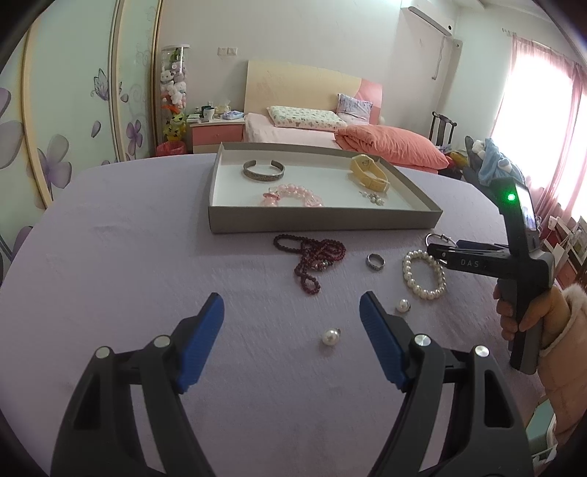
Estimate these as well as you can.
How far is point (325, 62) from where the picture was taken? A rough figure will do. 173 centimeters.
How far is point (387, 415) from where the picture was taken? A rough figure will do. 12 centimeters.
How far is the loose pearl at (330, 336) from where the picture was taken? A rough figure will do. 16 centimeters.
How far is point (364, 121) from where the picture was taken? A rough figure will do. 203 centimeters.
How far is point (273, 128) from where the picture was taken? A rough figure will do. 160 centimeters.
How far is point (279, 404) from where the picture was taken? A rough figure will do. 12 centimeters.
